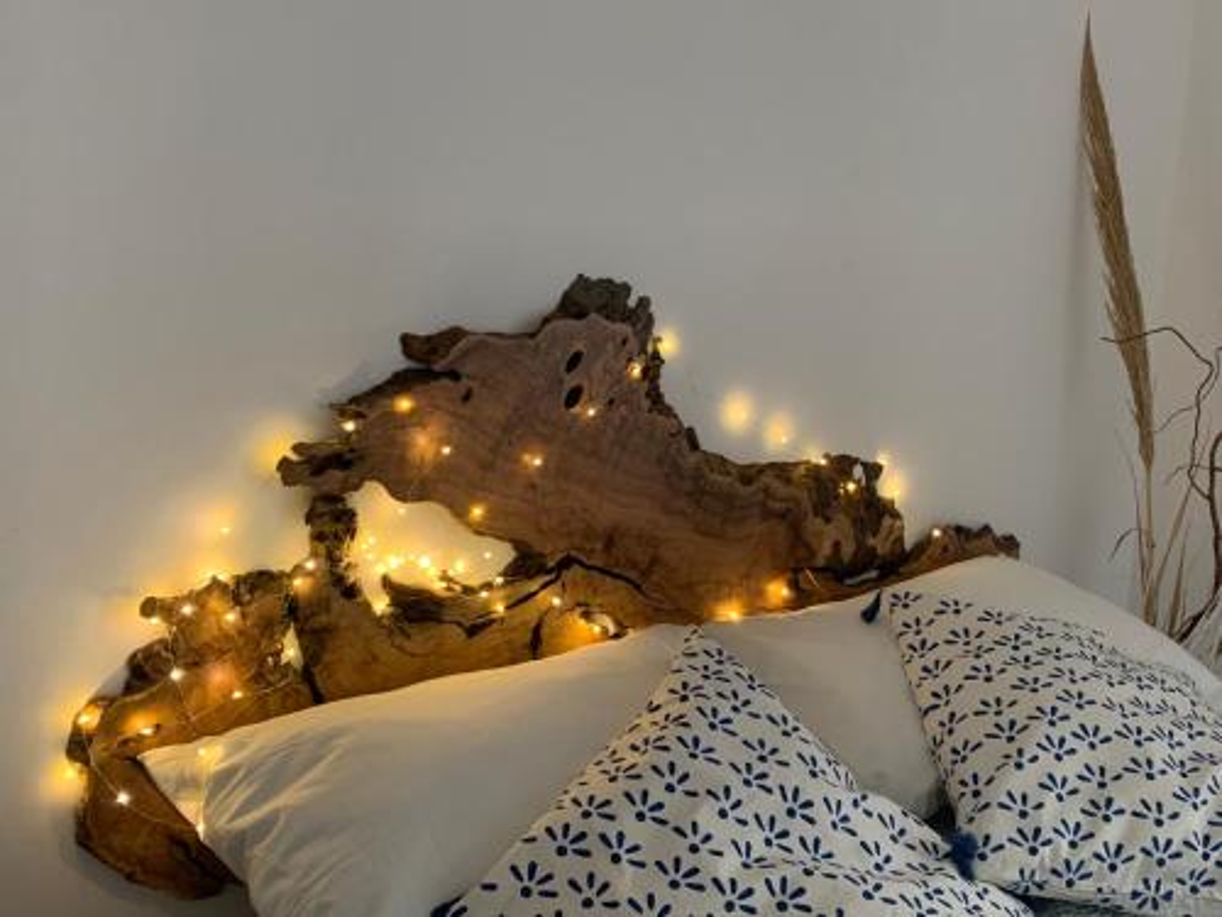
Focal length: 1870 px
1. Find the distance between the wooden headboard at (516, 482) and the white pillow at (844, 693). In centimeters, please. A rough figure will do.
57 cm
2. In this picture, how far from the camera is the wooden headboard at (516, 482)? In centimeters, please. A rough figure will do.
275 cm
